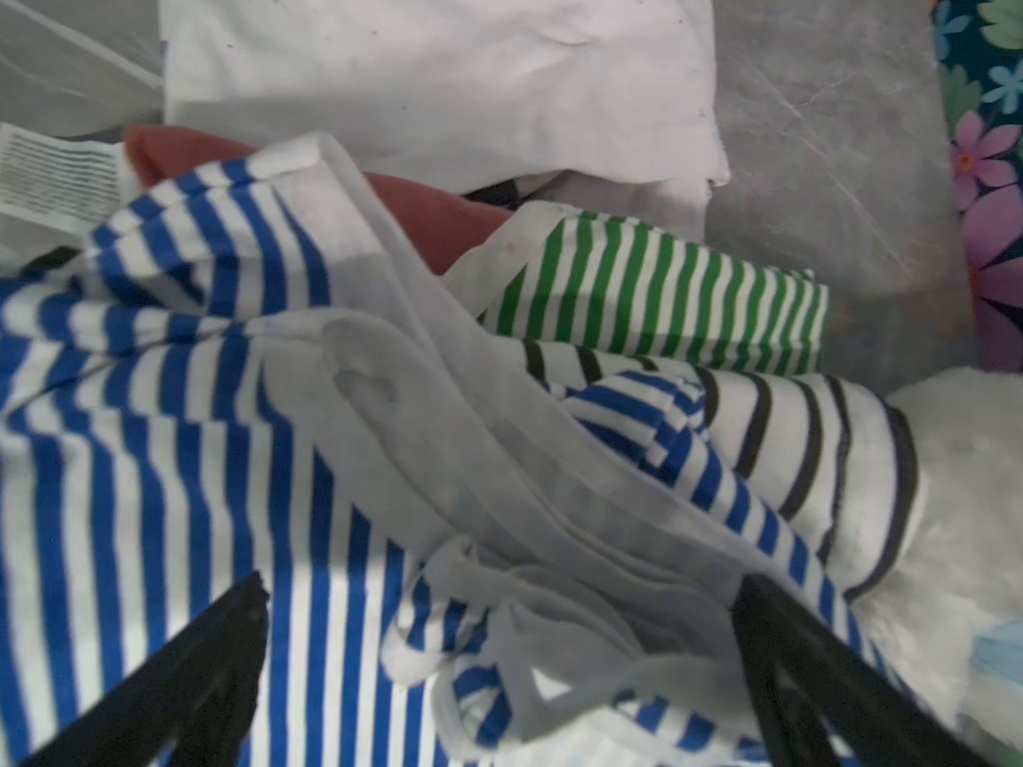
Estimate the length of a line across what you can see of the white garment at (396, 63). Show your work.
Real size: about 23.7 cm
Edge pixels: (165, 63), (714, 63)
Apparent size = 714 - 165 = 549 px
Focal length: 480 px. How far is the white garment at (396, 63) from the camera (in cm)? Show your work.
Distance = focal length * real size / apparent size = 480 * 23.7 / 549 = 20.7 cm
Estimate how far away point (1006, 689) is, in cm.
23.4
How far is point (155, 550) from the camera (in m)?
0.107
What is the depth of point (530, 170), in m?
0.198
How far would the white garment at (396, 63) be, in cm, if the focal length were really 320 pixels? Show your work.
Distance = focal length * real size / apparent size = 320 * 23.7 / 549 = 13.8 cm
